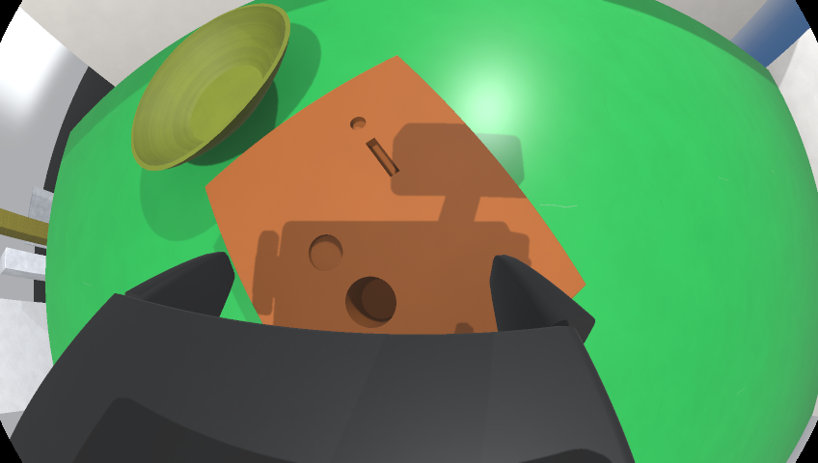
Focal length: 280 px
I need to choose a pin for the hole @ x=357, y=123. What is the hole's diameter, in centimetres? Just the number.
0.8
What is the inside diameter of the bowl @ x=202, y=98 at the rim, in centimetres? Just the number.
15.6
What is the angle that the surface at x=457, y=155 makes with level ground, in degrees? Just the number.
0
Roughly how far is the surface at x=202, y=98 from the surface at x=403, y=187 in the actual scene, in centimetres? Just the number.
22.4
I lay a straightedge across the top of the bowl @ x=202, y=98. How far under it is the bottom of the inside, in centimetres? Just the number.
4.1
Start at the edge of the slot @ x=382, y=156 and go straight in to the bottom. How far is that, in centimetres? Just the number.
0.7
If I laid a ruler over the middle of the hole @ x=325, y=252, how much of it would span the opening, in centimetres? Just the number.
1.7
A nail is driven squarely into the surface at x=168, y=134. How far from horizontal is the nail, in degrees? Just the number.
46
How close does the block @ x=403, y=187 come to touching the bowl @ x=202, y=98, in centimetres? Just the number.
2.0
